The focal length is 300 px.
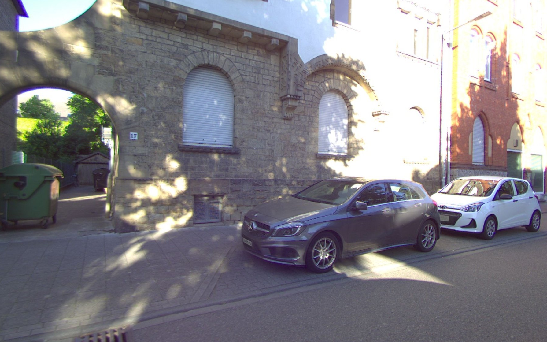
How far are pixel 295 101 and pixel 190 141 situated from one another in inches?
132

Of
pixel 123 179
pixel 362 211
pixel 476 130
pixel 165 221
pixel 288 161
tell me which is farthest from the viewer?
pixel 476 130

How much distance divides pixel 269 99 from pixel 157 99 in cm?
300

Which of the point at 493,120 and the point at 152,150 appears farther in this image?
the point at 493,120

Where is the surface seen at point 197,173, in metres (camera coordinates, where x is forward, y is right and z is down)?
(7.52, -1.89, 0.07)

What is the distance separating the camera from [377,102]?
33.6 feet

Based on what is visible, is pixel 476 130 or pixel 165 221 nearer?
pixel 165 221

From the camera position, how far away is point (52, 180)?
24.0 ft

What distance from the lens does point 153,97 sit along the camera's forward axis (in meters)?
6.99

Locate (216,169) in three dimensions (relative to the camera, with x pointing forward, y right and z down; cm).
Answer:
(777, -148, -3)

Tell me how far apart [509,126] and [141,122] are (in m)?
18.0

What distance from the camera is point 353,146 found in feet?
33.5

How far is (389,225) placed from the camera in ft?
17.9

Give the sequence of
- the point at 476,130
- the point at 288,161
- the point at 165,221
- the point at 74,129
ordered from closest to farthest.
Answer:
the point at 165,221 → the point at 288,161 → the point at 476,130 → the point at 74,129

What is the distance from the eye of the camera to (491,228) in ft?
24.2

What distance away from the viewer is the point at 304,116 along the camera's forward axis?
9176 millimetres

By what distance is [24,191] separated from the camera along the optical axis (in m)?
6.55

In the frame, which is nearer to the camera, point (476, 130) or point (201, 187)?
point (201, 187)

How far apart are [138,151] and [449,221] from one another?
7.69 metres

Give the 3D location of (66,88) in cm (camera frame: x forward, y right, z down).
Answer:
(639, -438, -167)

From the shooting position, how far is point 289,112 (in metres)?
8.75

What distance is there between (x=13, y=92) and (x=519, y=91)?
2140cm

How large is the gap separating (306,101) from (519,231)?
6735 millimetres
